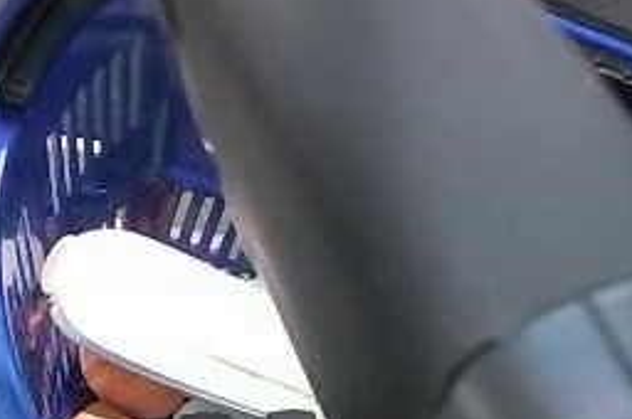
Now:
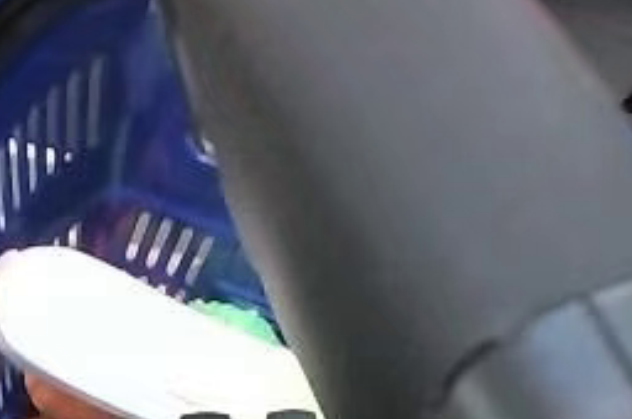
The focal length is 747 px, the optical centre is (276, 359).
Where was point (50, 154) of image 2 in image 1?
[93, 139]
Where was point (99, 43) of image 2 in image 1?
[138, 23]
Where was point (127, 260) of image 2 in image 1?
[173, 239]
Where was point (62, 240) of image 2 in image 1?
[110, 222]
